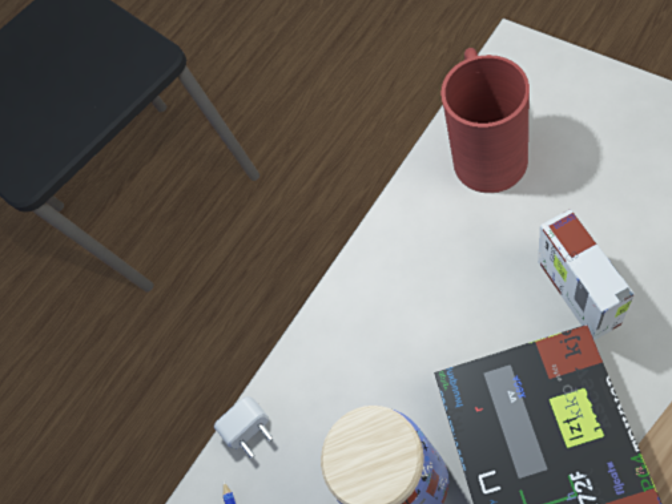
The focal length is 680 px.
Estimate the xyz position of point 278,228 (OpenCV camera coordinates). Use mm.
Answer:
(-139, -59, 1713)

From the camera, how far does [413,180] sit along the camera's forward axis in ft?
2.06

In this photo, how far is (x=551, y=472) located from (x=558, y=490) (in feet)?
0.04

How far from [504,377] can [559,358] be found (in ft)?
0.14

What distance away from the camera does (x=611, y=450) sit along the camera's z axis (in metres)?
0.46

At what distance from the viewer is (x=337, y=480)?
0.39 metres

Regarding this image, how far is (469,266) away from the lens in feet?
1.90

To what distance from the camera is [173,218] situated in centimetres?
180.0

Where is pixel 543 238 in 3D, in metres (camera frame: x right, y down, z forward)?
(0.160, -0.010, 0.511)

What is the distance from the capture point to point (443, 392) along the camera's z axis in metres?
0.51

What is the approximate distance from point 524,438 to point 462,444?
45 mm

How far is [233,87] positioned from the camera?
1.94m

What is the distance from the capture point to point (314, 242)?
1672 millimetres
